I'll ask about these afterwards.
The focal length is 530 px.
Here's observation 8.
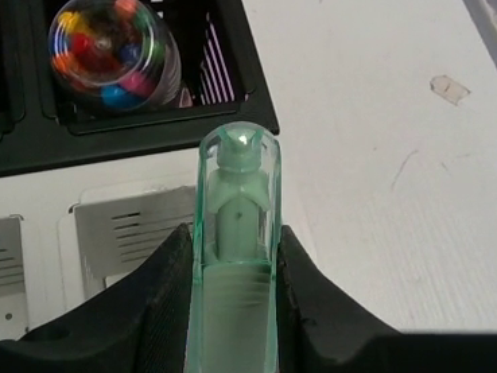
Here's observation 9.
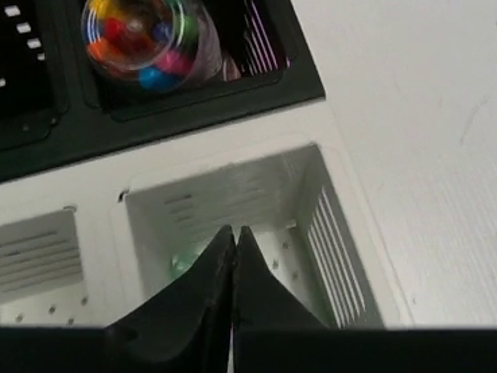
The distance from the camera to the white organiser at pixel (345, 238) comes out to 19.8 centimeters.
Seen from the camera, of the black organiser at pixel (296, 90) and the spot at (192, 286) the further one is the black organiser at pixel (296, 90).
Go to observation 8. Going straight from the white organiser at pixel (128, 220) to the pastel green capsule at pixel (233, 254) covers 8.8 centimeters.
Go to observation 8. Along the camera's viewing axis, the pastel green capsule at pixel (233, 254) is 13.8 centimeters out.
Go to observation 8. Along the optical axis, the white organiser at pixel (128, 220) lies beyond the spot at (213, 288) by 7.4 centimeters.
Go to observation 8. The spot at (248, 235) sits 13.7 centimeters from the camera.
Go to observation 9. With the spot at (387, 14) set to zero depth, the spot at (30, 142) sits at -17.4 centimeters.
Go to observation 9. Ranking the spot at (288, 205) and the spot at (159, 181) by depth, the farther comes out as the spot at (288, 205).
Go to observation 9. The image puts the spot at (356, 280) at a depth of 19.8 centimeters.
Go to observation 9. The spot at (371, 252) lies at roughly 18.3 centimeters from the camera.
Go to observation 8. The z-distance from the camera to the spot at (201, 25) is 27.1 centimeters.
